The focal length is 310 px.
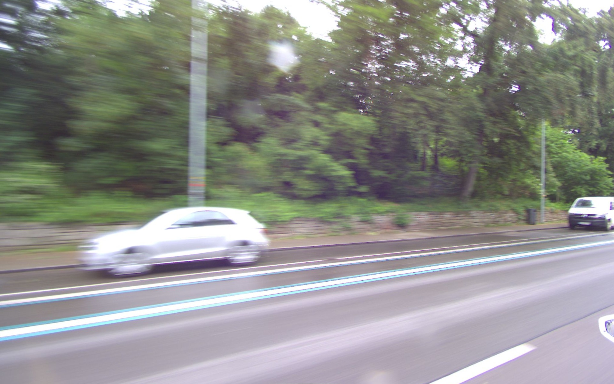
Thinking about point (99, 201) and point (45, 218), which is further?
point (99, 201)

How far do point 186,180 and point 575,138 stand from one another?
35923 mm

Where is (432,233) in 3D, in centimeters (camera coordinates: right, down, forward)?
(559, 173, 1433)

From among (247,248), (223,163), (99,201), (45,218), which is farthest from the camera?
(223,163)

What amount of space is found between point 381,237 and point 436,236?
111 inches

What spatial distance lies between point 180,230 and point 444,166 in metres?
26.3

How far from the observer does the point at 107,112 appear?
29.7 ft

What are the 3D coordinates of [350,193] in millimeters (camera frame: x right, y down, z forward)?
(2303, -53, 17550)

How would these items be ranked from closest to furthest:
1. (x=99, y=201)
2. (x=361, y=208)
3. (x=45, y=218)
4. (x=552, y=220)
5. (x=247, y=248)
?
(x=247, y=248) → (x=45, y=218) → (x=99, y=201) → (x=361, y=208) → (x=552, y=220)

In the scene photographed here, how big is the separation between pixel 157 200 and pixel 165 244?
4540mm

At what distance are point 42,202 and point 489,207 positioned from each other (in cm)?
2216

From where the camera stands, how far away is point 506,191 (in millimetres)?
26878

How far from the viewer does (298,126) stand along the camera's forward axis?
1613 cm

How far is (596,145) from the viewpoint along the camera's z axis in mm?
29193

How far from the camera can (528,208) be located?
21459 mm

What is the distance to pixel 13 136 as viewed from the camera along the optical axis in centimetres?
872

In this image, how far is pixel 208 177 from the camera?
12681 mm

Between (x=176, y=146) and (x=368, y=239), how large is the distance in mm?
7889

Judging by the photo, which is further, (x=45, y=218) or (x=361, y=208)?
(x=361, y=208)

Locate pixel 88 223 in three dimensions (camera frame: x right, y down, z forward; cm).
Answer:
(-661, 85, 942)

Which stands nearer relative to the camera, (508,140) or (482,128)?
(482,128)

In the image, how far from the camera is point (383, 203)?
644 inches

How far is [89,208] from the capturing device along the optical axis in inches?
381
